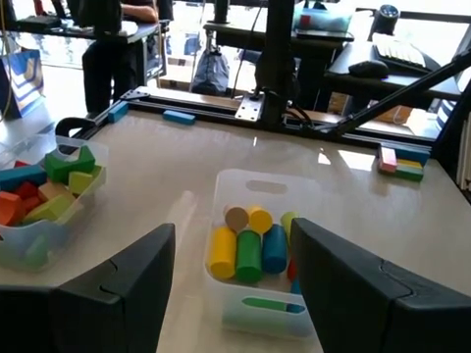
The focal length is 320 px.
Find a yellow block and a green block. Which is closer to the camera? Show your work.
Yellow block: at (221, 264), depth ≈ 36.7 cm
Green block: at (59, 167), depth ≈ 42.4 cm
Depths: 36.7 < 42.4
Answer: yellow block
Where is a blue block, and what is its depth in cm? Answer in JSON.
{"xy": [9, 177], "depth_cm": 41.0}
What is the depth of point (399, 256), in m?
0.43
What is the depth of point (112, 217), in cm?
46.8
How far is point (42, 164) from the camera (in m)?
0.45
